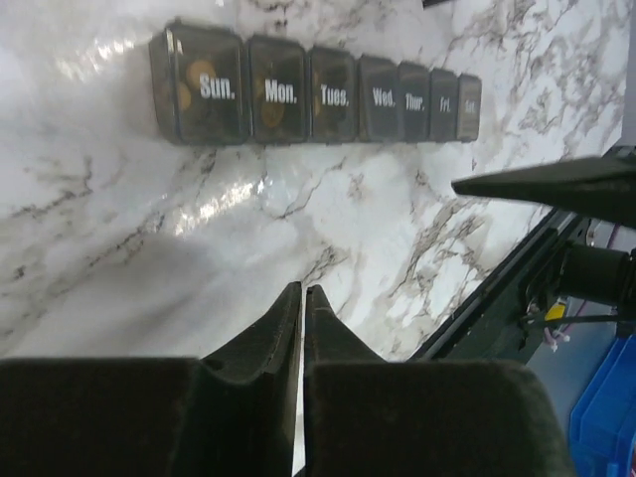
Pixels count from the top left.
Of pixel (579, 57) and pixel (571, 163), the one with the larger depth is pixel (579, 57).
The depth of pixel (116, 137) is 13cm.
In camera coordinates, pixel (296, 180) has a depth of 19cm.
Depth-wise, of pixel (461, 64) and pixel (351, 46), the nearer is pixel (351, 46).
